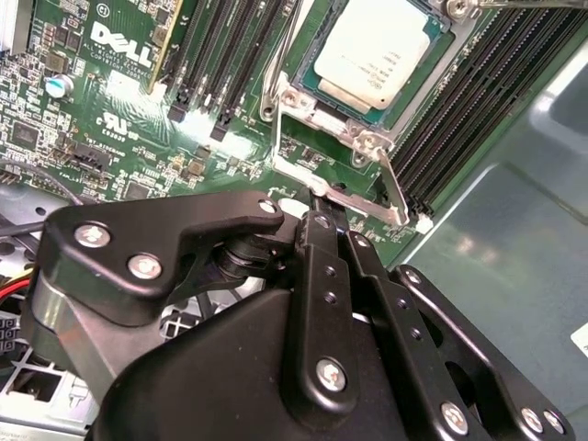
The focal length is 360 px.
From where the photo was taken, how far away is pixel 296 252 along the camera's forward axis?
108 mm

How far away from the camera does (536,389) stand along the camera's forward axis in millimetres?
92

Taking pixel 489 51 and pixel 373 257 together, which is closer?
pixel 373 257

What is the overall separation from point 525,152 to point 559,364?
0.102 m

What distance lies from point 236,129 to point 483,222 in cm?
13.9

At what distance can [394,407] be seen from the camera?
0.072 metres

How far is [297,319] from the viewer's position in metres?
0.075

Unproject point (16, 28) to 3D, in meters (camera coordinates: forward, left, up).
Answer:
(0.148, 0.114, 0.078)

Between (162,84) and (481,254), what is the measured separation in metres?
0.173

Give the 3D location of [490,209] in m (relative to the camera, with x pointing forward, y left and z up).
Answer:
(0.191, -0.104, 0.005)

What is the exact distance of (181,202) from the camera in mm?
95

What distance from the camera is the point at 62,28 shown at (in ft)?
0.507

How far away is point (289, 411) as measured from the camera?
6.1 centimetres

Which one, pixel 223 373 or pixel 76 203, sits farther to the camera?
pixel 76 203

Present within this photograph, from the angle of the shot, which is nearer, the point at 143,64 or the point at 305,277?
the point at 305,277

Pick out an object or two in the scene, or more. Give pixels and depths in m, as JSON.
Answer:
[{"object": "seated cpu", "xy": [372, 50], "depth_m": 0.163}, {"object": "locking lever", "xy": [358, 201], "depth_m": 0.161}]

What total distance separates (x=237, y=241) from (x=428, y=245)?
6.02 inches

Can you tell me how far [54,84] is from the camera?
15.9cm
